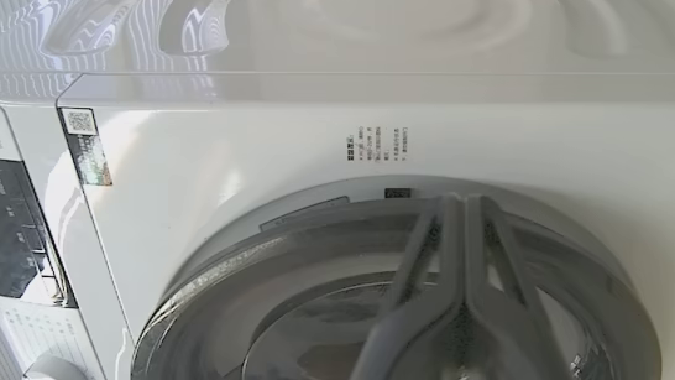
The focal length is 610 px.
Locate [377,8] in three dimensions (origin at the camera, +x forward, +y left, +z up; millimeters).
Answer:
(577, -38, 177)

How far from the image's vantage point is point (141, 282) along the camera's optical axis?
1.776 feet

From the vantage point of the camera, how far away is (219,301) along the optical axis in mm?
480

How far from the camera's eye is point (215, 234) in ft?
1.644

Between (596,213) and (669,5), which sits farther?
(669,5)

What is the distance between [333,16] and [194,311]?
27.8 cm

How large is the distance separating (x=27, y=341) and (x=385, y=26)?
0.426 meters

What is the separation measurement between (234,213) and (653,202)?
0.327 meters

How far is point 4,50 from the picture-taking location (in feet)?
1.716

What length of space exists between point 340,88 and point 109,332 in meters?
0.307

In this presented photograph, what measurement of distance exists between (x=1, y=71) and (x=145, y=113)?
13.1cm

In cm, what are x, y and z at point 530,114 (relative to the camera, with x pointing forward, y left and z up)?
(41.4, -13.7, 5.3)

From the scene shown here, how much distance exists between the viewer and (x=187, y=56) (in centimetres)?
50.6

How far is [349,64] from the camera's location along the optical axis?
0.480 m

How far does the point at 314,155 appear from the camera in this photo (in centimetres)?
45.0

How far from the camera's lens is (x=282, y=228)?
45.0 cm

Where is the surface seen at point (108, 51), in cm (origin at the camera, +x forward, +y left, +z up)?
(51.7, 18.4, 11.4)

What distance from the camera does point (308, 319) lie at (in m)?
0.526

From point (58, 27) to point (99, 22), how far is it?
0.106ft
